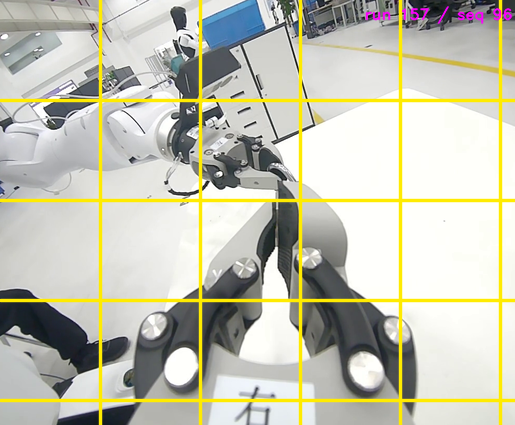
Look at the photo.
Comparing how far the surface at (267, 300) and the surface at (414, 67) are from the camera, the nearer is the surface at (267, 300).
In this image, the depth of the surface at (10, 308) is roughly 885 millimeters.
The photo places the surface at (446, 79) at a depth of 2159 millimeters.
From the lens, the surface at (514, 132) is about 329 millimeters away.
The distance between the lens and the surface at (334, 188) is 416 millimeters.
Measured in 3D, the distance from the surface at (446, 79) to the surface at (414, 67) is 667 millimeters.
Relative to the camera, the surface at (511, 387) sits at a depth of 164 millimeters.
